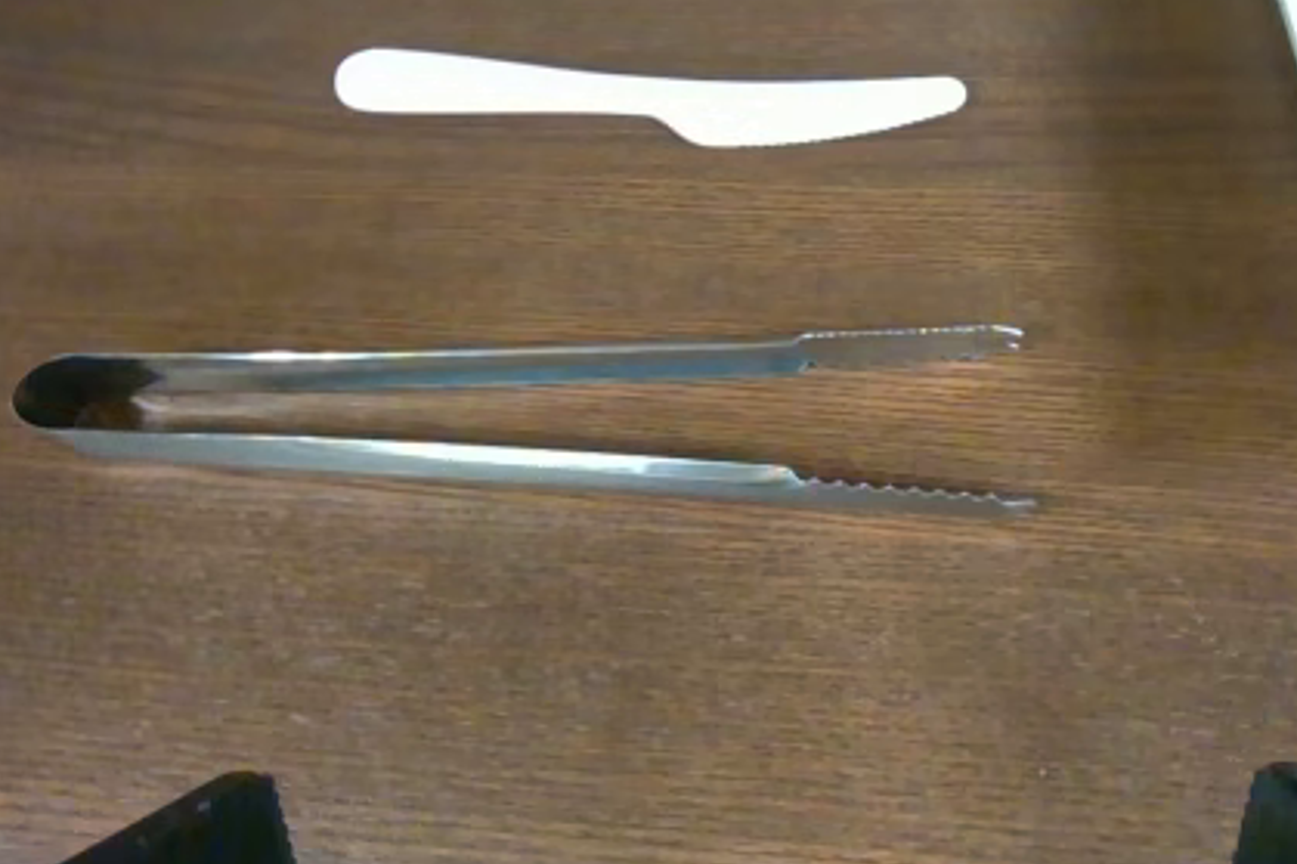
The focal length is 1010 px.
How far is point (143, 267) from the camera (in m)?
0.27
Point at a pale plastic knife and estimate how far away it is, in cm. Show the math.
Position in the image: (722, 113)
Endpoints: (335, 86), (928, 118)
Apparent size = sqrt((928 - 335)^2 + (118 - 86)^2) = 594 px
Physical size ≈ 17.0 cm
Distance from the camera = focal length * physical size / apparent size = 1010 * 17.0 / 594 = 28.9 cm
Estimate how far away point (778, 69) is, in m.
0.27
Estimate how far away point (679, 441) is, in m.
0.22
